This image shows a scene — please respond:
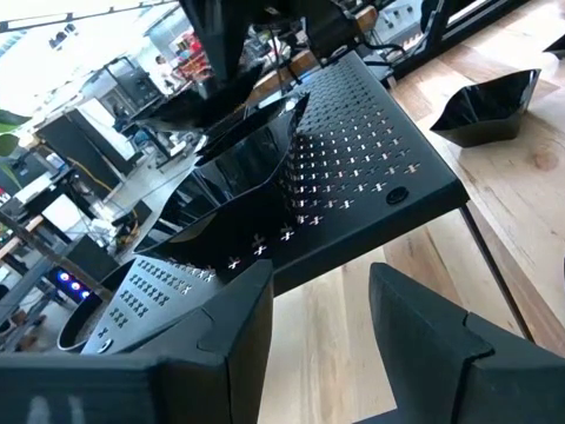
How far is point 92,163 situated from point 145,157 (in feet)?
2.673

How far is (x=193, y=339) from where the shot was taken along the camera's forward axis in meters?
0.062

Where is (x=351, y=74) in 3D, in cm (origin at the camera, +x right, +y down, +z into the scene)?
(6.1, -12.2, 33.7)

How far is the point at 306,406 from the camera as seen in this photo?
279 millimetres

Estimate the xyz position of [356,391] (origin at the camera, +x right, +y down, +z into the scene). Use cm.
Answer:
(5.2, 12.6, 26.4)

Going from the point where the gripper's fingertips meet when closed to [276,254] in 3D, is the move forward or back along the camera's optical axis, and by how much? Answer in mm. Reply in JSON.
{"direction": "forward", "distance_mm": 74}

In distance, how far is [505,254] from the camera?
0.903 feet

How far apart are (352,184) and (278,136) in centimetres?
10.0

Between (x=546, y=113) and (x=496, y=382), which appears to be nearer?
(x=496, y=382)

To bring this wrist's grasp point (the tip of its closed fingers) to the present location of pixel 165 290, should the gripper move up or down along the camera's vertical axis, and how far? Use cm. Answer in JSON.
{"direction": "down", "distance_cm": 2.6}

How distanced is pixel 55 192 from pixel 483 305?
205.34 inches

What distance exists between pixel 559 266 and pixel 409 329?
0.228 metres

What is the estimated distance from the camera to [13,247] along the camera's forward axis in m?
3.569

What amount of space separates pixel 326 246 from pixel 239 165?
0.432ft

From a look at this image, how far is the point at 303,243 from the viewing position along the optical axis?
17.7 cm

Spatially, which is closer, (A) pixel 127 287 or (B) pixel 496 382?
(B) pixel 496 382

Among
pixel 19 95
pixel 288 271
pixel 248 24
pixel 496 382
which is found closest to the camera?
pixel 496 382

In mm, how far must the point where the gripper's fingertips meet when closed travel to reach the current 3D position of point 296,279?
64

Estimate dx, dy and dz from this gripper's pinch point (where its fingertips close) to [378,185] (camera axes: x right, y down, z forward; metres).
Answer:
(0.031, -0.032, 0.066)

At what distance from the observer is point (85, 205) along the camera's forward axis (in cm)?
481.1

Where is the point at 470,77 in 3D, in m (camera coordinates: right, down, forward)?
(0.268, -0.192, 0.534)

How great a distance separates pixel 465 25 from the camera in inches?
26.09

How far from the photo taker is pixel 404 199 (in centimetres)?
15.5

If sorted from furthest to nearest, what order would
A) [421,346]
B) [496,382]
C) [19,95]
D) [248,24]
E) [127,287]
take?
1. [19,95]
2. [248,24]
3. [127,287]
4. [421,346]
5. [496,382]

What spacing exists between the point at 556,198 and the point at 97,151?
5.320 meters

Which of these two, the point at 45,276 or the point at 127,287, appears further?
the point at 45,276

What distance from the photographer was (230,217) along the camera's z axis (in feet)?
0.626
